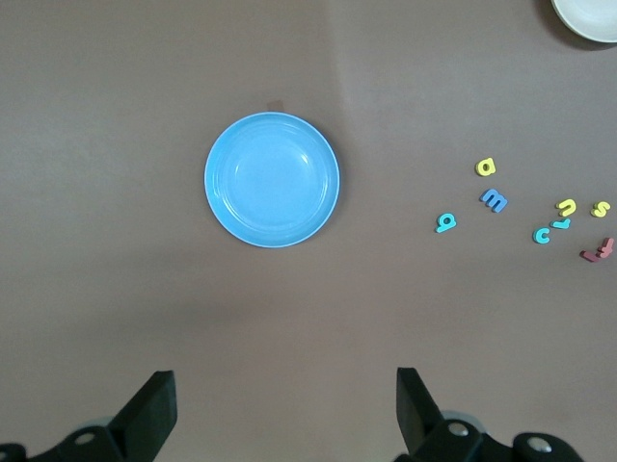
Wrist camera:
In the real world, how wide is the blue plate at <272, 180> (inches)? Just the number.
7.8
